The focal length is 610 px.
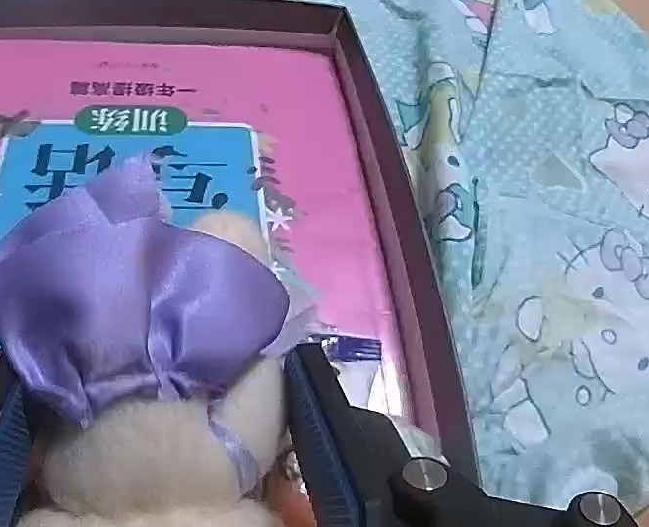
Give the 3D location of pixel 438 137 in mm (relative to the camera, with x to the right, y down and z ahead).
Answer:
(54, -56, 274)

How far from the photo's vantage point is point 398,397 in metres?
0.217

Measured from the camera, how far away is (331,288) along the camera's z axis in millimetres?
237

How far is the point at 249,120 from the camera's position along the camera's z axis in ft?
0.919

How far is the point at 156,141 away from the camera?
260 mm

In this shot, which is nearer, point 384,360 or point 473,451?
point 473,451

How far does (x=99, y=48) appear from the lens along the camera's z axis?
11.22 inches

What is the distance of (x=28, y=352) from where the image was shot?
94 millimetres

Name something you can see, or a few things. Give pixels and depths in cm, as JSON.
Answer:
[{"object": "purple satin bow", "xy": [131, 305], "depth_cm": 10.0}, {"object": "cream plush toy", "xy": [141, 502], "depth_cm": 9.5}, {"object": "light blue cartoon-cat sheet", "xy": [574, 138], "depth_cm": 32.1}]

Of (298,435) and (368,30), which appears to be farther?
(368,30)

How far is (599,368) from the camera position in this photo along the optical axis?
0.793 ft

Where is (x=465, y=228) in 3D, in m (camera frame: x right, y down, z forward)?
(0.058, -0.013, 0.245)

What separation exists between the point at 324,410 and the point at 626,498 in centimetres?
17.0

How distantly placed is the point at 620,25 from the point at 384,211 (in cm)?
29.5

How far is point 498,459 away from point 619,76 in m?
0.279

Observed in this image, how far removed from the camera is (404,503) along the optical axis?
80 millimetres

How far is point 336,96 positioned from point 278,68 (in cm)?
3.4

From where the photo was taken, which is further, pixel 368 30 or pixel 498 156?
pixel 368 30
